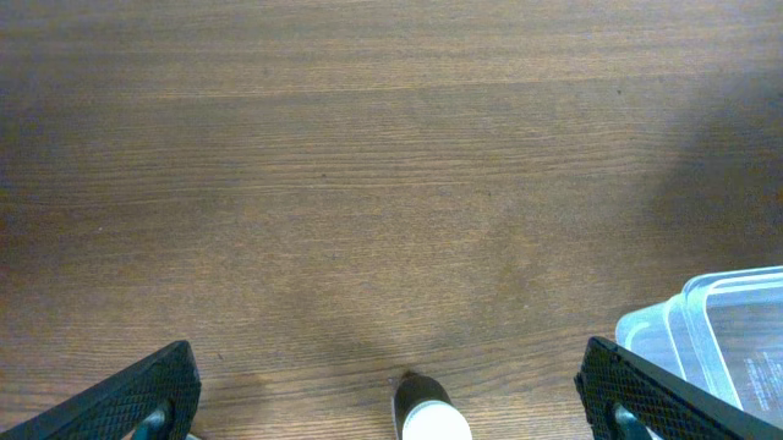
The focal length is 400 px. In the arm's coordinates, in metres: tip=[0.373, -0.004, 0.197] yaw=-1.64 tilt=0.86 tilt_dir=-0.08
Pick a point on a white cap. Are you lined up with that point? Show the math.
White cap: at (426, 413)
Where the gripper would land if it went straight down: (388, 379)
Gap right in the image ≈ 0.017 m
Gap up in the image ≈ -0.016 m
Image right, in the arm's axes = (cos(yaw), sin(yaw)) = (cos(-1.64), sin(-1.64)) = (-0.069, -0.998)
Image up, in the arm's axes = (-sin(yaw), cos(yaw)) = (0.998, -0.069)
Move = gap right * image right + gap up * image up = 0.017 * (-0.069, -0.998) + (-0.016) * (0.998, -0.069) = (-0.017, -0.016) m
Target = tip + move = (0.373, -0.004) + (-0.017, -0.016) = (0.356, -0.020) m
Distance to move = sqrt((-0.017)^2 + (-0.016)^2) = 0.023 m
Lined up (within 0.02 m)? 0.023 >= 0.02, so no
